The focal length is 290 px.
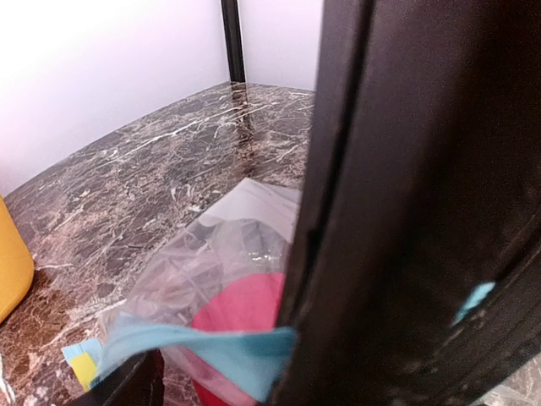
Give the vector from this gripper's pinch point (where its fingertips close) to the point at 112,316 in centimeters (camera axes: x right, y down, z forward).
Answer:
(-11.2, 2.8, 8.8)

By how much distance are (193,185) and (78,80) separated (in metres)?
0.341

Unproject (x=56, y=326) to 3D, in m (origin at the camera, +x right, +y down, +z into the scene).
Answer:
(-0.160, 0.094, 0.171)

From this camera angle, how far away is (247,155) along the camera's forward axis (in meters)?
0.348

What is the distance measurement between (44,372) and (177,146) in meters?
0.322

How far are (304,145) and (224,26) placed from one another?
1.629 feet

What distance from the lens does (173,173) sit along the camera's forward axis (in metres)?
0.331

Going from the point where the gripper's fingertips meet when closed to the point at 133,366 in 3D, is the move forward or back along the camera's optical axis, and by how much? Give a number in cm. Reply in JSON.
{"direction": "back", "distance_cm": 2.1}

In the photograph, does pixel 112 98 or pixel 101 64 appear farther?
pixel 112 98

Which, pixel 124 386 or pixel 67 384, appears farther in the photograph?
pixel 67 384

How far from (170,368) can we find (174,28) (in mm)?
632

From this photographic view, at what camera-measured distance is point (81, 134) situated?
456 millimetres

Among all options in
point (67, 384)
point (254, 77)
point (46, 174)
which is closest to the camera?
point (67, 384)

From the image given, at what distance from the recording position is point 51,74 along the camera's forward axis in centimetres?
36.8

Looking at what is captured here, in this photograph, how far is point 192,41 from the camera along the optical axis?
58.5 cm

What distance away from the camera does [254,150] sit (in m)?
0.359

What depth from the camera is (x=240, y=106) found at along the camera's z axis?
49.7 cm

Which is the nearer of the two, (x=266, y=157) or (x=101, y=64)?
(x=266, y=157)

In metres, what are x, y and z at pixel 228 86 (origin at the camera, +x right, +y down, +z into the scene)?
(-0.079, -0.267, 0.621)

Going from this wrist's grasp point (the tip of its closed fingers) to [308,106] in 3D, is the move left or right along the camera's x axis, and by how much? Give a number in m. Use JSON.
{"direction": "right", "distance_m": 0.076}

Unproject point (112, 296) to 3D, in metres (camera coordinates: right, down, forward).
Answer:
(-0.117, 0.071, 0.195)

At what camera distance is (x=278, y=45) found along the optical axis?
623mm

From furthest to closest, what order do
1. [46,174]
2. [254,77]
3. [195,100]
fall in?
[254,77] → [195,100] → [46,174]

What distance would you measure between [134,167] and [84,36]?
0.964 ft

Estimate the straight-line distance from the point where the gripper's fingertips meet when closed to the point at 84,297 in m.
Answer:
0.178

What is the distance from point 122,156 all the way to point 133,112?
194mm

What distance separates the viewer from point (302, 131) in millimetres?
393
